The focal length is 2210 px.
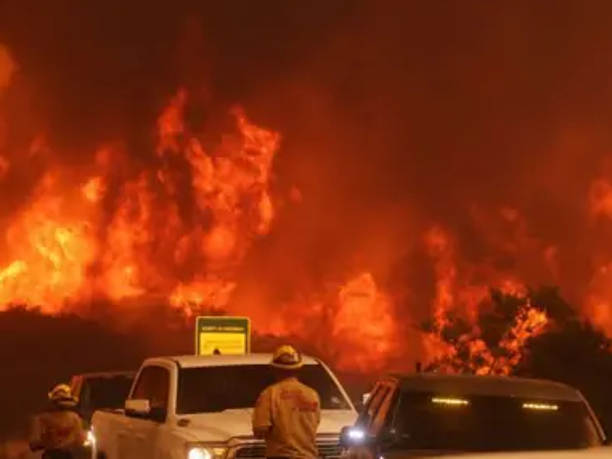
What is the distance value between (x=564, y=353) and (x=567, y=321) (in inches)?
69.4

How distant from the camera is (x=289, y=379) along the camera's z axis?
18922 millimetres

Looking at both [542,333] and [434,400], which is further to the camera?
[542,333]

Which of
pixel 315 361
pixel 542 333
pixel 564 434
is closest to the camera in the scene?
pixel 564 434

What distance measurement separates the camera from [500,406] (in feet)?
54.3

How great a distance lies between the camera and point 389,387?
17.2 meters

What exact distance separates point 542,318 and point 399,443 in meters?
37.0

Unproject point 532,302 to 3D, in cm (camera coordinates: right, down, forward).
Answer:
(538, 173, 5280)

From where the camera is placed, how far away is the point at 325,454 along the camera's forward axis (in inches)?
843

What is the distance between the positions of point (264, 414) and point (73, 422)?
505cm

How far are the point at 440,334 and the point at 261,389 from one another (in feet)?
102

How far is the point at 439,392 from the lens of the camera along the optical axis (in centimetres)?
1668

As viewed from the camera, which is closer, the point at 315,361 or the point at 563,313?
the point at 315,361

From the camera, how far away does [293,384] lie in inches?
743

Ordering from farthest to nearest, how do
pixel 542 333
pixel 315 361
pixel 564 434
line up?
1. pixel 542 333
2. pixel 315 361
3. pixel 564 434

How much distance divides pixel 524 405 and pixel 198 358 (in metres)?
6.39

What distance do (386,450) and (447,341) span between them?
3714 cm

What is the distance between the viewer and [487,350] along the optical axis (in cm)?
5285

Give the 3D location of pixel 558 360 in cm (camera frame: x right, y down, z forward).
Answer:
(557, 289, 4914)

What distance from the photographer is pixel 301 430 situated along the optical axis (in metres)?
18.7

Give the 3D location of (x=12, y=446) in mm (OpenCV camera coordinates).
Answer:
(-7609, 5635, 57250)

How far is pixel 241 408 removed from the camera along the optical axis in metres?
21.9

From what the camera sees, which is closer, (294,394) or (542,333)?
(294,394)
